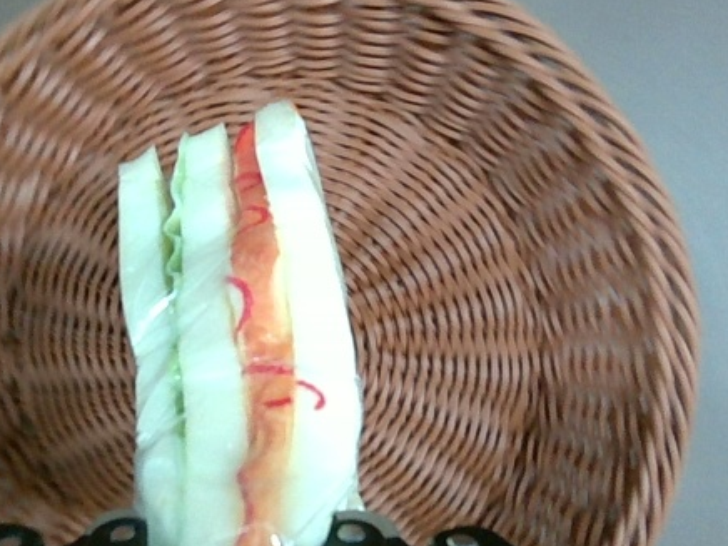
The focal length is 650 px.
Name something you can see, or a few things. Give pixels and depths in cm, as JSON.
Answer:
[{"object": "basket", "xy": [516, 281], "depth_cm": 26.6}, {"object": "sandwich", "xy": [242, 364], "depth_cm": 13.5}]

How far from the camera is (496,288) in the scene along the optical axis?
0.866 ft

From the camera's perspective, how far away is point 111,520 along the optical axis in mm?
119

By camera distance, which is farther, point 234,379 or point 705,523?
point 705,523

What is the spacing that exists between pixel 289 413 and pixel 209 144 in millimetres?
85

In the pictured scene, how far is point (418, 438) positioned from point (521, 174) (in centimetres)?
11.1

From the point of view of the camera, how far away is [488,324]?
26.2cm

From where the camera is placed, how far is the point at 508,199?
261 millimetres

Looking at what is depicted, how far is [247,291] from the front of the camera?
144 mm

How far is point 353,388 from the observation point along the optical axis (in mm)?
141

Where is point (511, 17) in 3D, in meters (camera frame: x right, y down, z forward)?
(0.048, -0.084, 0.217)

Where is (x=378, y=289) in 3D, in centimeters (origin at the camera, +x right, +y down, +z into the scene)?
(0.5, 0.7, 25.8)

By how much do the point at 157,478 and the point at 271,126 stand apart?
9.7 centimetres

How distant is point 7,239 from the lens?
24.3 centimetres

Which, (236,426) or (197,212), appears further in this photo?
(197,212)

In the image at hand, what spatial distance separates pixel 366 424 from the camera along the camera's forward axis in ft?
0.855

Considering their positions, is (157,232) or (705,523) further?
(705,523)

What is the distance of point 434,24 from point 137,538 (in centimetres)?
18.2
